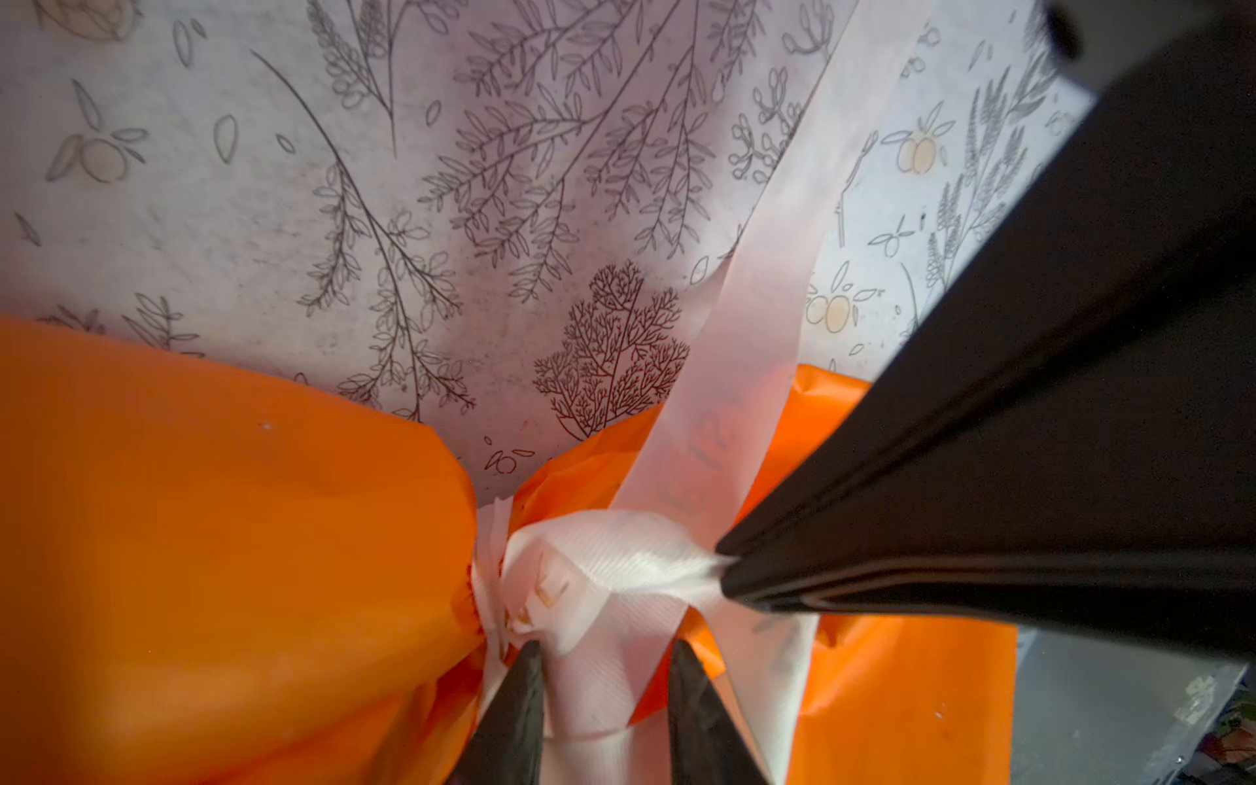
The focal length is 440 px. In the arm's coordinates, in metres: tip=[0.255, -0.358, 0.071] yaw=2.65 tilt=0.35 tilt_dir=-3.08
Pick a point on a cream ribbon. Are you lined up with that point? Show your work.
Cream ribbon: pixel (598, 564)
Spot straight below the gripper: (604, 666)
Offset right in the picture ≈ -0.003 m
Offset up in the picture ≈ 0.026 m
Picture right, in the arm's axes = (cos(yaw), sin(yaw)) = (cos(2.65), sin(2.65)) = (-0.882, 0.472)
Picture up, in the arm's axes = (-sin(yaw), cos(yaw)) = (-0.472, -0.882)
Move = offset right · picture right + offset up · picture up = -0.003 · (-0.882, 0.472) + 0.026 · (-0.472, -0.882) = (-0.010, -0.024) m
New position = tip + move = (0.255, -0.358) + (-0.010, -0.024) = (0.245, -0.382) m
Length of the move = √((-0.010)² + (-0.024)²) = 0.026 m
Lined up (within 0.02 m)? 0.026 ≥ 0.02, so no
